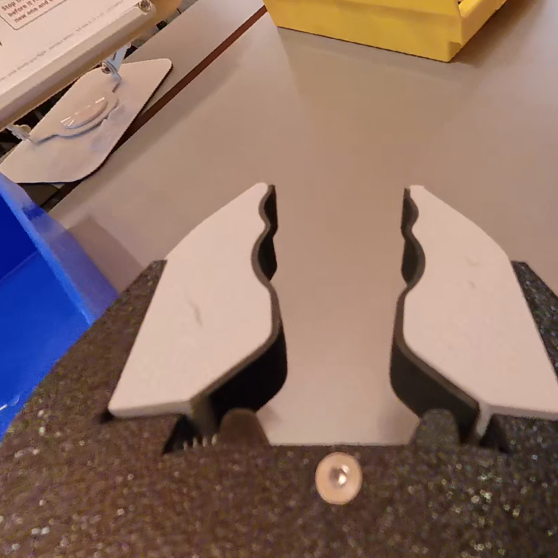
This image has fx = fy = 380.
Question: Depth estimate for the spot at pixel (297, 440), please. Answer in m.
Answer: 0.229 m

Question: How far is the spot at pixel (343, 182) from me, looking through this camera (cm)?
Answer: 30.0 cm

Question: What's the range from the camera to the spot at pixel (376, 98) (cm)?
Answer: 33.0 cm

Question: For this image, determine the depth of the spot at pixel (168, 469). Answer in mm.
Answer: 58 mm

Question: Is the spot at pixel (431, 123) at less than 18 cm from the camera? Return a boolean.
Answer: false

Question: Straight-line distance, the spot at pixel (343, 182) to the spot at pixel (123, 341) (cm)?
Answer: 25.3 cm

